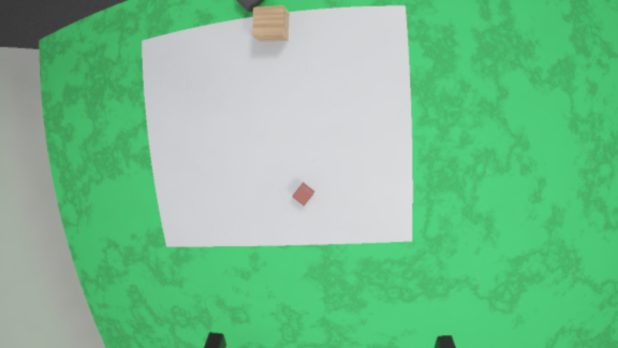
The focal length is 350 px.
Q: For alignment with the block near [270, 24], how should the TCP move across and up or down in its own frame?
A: Left: 6.8 centimetres; up: 14.8 centimetres
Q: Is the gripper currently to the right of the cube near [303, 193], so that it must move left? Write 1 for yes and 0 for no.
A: 1
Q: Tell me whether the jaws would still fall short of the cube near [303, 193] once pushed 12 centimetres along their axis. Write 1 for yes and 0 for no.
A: 1
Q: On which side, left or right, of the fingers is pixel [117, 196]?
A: Left
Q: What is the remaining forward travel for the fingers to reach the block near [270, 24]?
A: 29.4 centimetres
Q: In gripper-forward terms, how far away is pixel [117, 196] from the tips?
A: 30.8 centimetres
